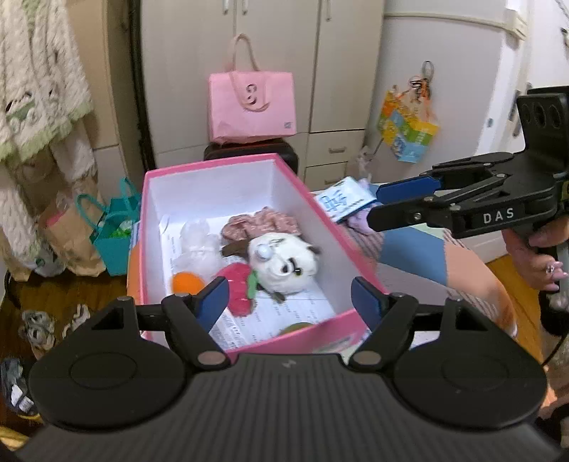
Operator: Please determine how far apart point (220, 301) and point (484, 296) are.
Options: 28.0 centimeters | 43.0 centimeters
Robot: 43.0 centimeters
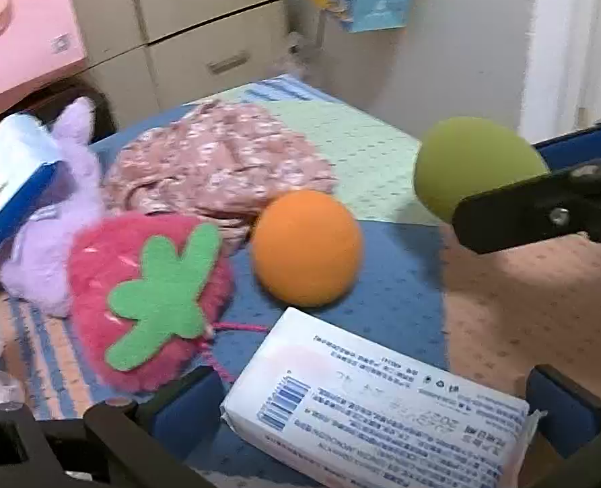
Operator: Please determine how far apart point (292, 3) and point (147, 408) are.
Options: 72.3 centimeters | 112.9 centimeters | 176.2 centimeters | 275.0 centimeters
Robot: 112.9 centimeters
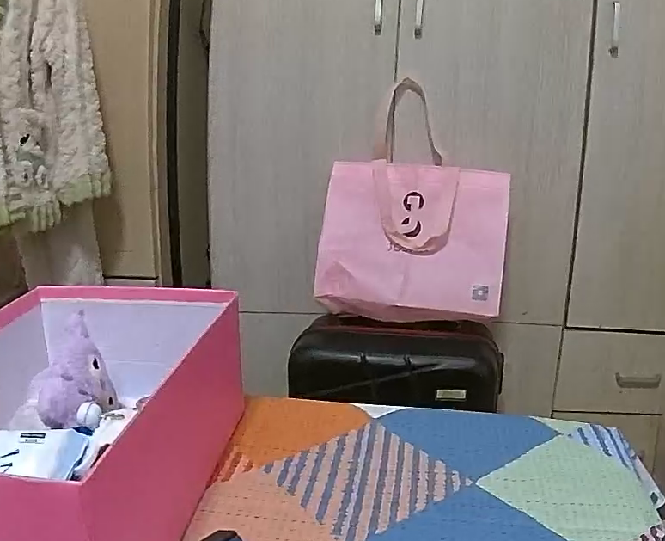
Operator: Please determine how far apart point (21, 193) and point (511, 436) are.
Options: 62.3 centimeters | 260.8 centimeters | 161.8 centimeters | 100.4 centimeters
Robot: 100.4 centimeters
